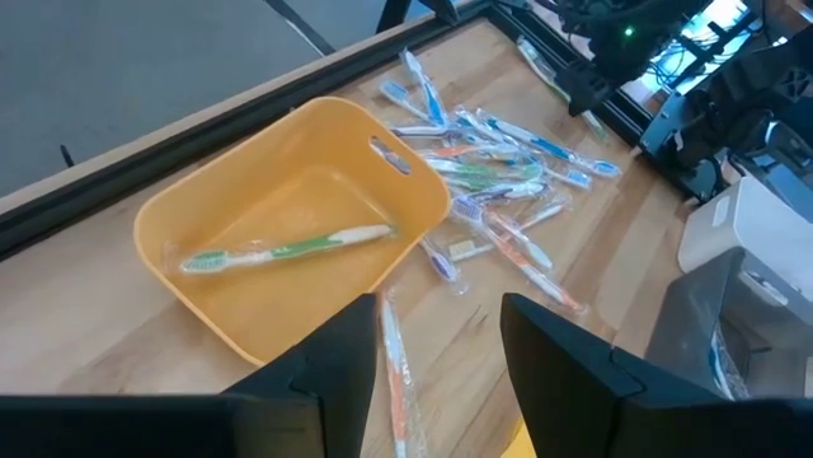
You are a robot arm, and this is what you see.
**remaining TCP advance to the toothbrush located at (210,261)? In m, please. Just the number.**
0.176

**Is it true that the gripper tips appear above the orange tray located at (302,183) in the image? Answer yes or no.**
no

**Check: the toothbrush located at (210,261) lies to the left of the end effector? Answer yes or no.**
yes

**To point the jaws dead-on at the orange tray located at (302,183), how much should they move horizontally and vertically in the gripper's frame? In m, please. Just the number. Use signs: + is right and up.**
[-0.111, -0.033]

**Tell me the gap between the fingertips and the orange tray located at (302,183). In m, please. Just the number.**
0.305

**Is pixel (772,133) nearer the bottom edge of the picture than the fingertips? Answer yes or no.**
no

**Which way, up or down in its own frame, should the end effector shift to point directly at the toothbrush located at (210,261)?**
down

